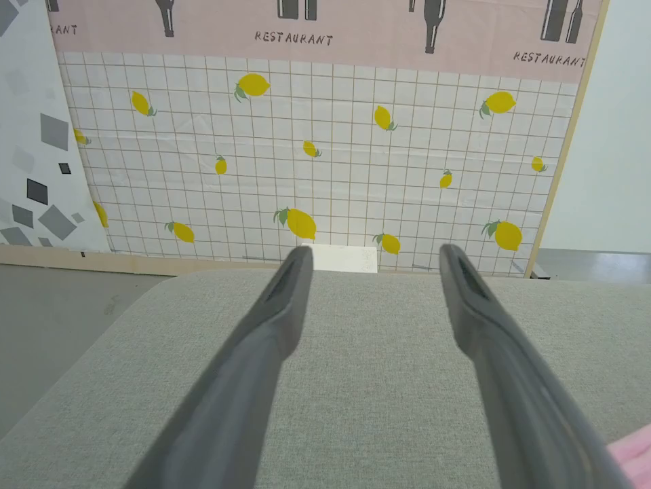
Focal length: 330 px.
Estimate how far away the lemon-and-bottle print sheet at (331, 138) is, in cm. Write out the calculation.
Physical size ≈ 124.8 cm
Endpoints: (76, 138), (563, 138)
Apparent size = 563 − 76 = 487 px
Distance = focal length × physical size / apparent size = 330 × 124.8 / 487 = 84.6 cm
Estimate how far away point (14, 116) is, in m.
0.802
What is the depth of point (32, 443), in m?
0.225
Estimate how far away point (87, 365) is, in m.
0.298
